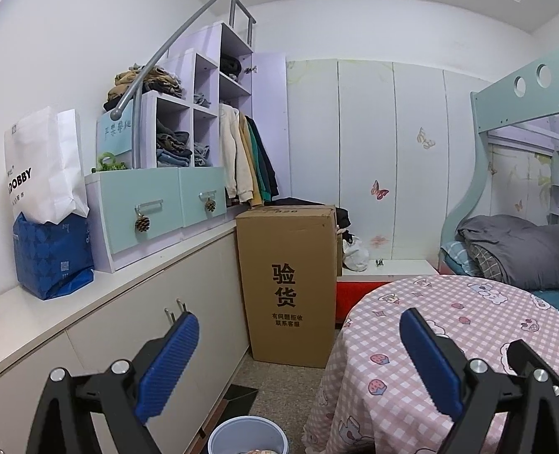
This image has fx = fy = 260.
the surface at x=451, y=195 distance from viewpoint = 1.52 m
the surface at x=233, y=103 distance from viewpoint = 1.68 m
the surface at x=210, y=153 distance from viewpoint = 1.27 m
the bin at x=217, y=450 distance from viewpoint = 0.57 m
the surface at x=262, y=344 distance from viewpoint = 1.29 m
the surface at x=402, y=127 distance from viewpoint = 1.53 m
the surface at x=206, y=446 camera distance = 0.73 m
the surface at x=309, y=35 distance from viewpoint = 1.54 m
